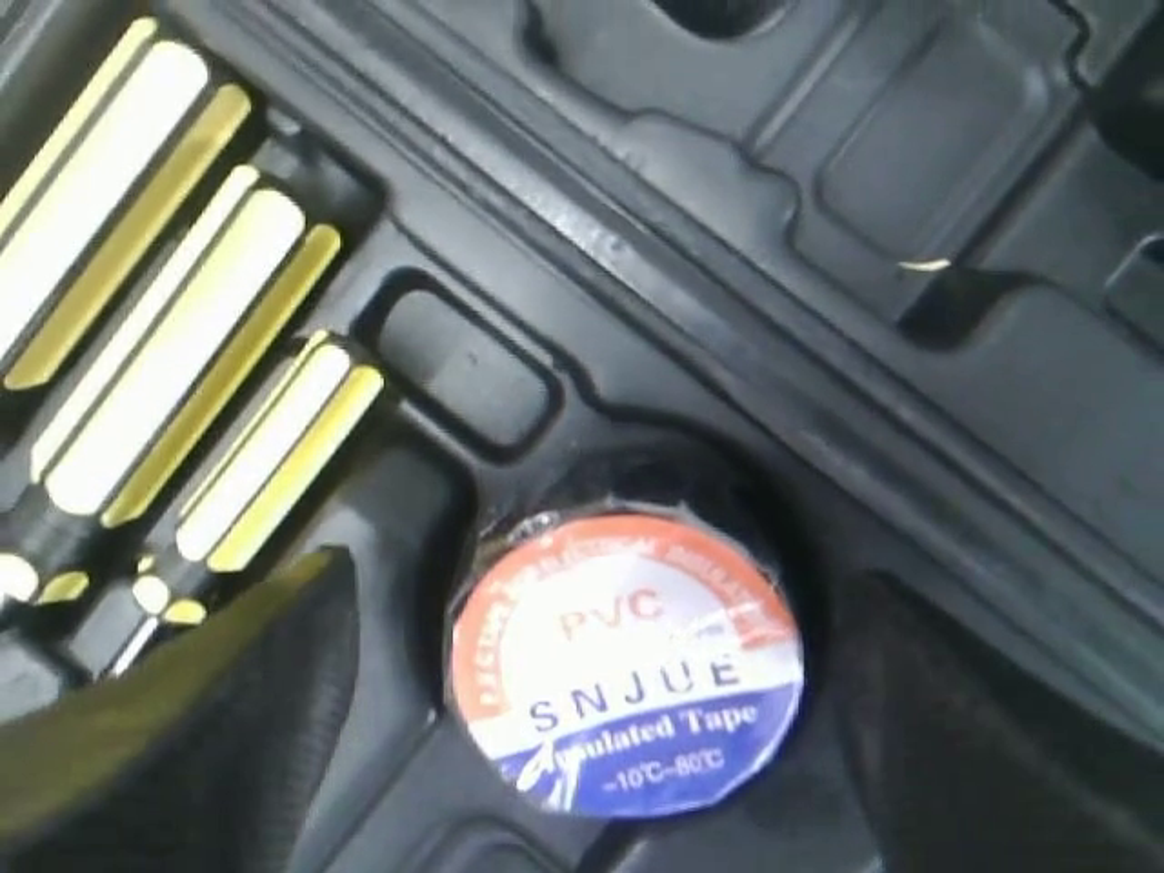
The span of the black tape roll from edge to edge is 5.0 cm.
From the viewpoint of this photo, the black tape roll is 12.8 cm away.
